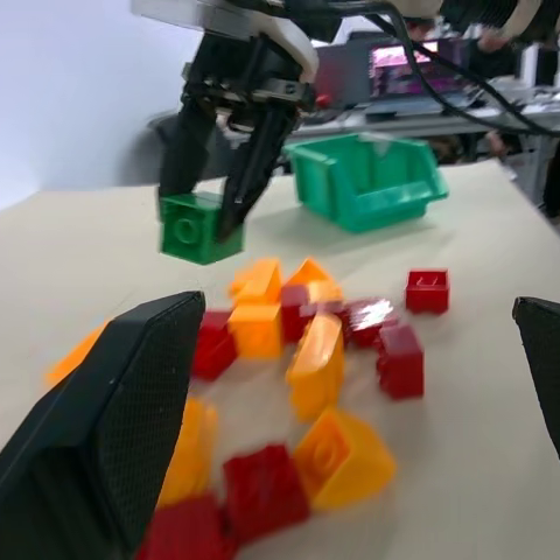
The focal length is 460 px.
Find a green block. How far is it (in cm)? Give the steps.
Location: (189, 215)
Edges: (201, 264), (204, 193)
Size in pixels = sqrt((204 - 201)**2 + (264 - 193)**2) = 71 px
Real size ~ 4.1 cm
Depth = focal length * real size / size in pixels = 460 * 4.1 / 71 = 26.6 cm
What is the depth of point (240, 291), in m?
0.344
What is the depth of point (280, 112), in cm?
24.7
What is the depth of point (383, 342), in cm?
27.8
